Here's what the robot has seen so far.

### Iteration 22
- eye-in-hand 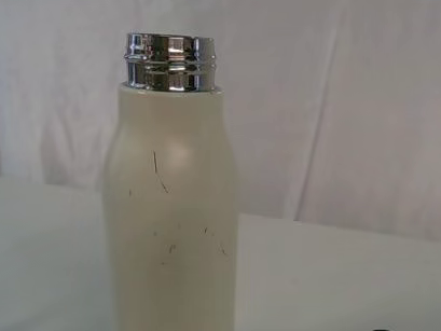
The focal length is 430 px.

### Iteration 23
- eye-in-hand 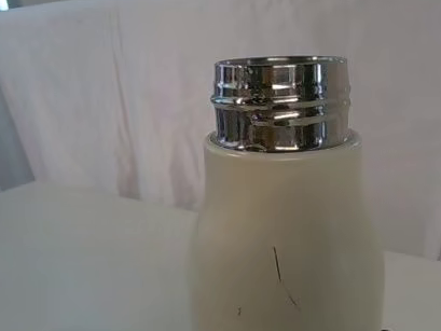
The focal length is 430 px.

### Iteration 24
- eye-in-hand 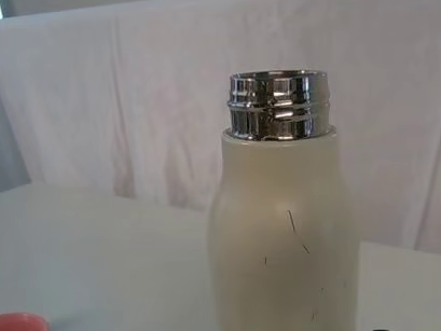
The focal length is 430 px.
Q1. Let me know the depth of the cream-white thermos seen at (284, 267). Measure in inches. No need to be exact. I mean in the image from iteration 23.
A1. About 5 in

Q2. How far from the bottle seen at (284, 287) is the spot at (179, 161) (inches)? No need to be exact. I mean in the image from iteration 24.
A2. About 23 in

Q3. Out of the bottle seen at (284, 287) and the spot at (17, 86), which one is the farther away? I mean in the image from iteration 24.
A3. The spot at (17, 86)

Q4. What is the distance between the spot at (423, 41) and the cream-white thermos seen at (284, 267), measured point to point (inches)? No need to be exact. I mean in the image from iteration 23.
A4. About 15 in

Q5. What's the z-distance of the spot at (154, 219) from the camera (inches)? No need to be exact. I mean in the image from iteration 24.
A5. About 25 in

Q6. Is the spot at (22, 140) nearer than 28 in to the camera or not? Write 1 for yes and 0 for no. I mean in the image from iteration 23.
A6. 0

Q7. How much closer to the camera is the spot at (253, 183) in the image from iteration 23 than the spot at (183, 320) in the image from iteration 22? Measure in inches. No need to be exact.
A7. 3 in

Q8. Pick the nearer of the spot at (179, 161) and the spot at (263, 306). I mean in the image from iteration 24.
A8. The spot at (263, 306)

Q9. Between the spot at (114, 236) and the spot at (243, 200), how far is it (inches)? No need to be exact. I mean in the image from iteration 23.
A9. About 19 in

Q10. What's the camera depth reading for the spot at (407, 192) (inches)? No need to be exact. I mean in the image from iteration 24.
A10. About 20 in

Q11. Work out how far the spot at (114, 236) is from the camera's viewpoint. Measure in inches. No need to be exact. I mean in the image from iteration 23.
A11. About 22 in

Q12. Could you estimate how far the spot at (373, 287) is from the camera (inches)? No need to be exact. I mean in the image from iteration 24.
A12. About 16 in

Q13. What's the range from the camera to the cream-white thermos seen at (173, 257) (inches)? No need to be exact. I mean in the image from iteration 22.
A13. About 8 in

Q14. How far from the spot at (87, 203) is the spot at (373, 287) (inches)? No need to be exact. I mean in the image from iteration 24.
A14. About 20 in

